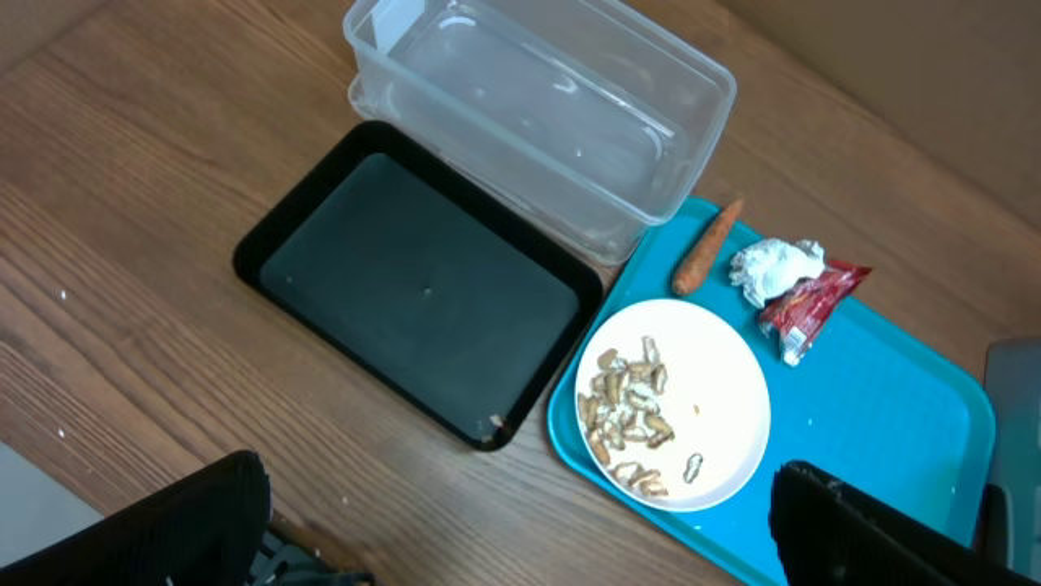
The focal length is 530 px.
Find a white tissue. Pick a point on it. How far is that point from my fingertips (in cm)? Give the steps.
Where the fingertips would meet: at (516, 482), depth ≈ 9.5 cm
White tissue: at (771, 262), depth ≈ 51.1 cm
Forward = object depth - fingertip depth = 51.1 - 9.5 = 41.6 cm
Right of the fingertips ≈ 24.4 cm
Down from the fingertips ≈ -6.5 cm
Straight-line distance = sqrt(forward^2 + right^2 + down^2) = sqrt(41.6^2 + 24.4^2 + (-6.5)^2) = 48.7 cm
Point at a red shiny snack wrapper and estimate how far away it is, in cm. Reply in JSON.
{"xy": [797, 314], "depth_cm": 51.4}
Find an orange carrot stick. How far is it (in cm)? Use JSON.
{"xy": [692, 274], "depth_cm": 50.5}
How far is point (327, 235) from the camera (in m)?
0.471
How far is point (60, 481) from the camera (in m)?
0.383
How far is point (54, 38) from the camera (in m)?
0.477
